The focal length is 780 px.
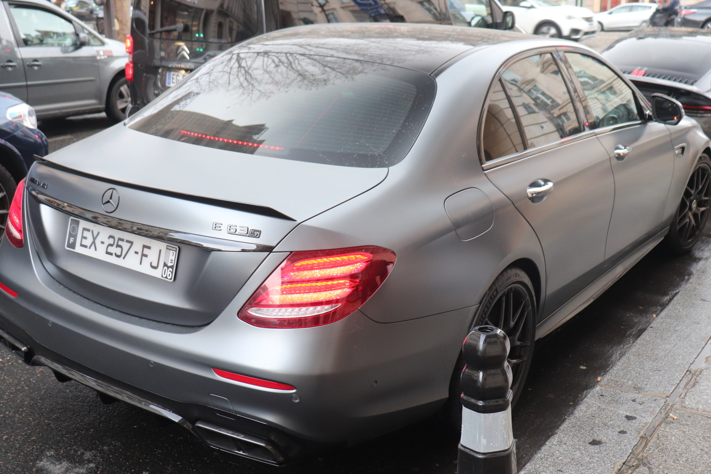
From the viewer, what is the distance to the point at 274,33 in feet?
12.6

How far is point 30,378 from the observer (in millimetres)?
3484

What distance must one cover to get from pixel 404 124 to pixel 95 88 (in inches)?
307

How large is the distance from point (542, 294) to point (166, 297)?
160cm

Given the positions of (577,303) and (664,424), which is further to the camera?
(577,303)

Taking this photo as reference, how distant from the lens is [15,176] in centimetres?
505

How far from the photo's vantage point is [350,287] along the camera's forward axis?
2293mm

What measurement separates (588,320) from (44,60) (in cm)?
704

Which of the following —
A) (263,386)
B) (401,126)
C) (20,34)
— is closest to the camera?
(263,386)

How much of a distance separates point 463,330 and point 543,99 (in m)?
1.35

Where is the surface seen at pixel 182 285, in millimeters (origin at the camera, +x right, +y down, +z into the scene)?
(-528, 148, 2370)

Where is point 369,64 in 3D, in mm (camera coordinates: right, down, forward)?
(56, -702, 3181)

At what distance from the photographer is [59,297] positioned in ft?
8.59

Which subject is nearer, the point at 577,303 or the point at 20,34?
the point at 577,303

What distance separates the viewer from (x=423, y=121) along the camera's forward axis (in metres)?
2.83

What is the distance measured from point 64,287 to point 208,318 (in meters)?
0.64

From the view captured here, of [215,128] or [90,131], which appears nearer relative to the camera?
[215,128]

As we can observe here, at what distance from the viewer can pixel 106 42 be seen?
32.7 ft

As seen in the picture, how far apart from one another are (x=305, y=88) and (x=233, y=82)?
1.21ft

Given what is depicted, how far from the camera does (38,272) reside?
2717 mm

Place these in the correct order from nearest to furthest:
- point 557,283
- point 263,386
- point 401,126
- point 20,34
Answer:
point 263,386, point 401,126, point 557,283, point 20,34

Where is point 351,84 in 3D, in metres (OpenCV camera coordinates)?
(-0.02, -0.60, 3.07)

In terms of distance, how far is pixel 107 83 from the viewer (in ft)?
32.3
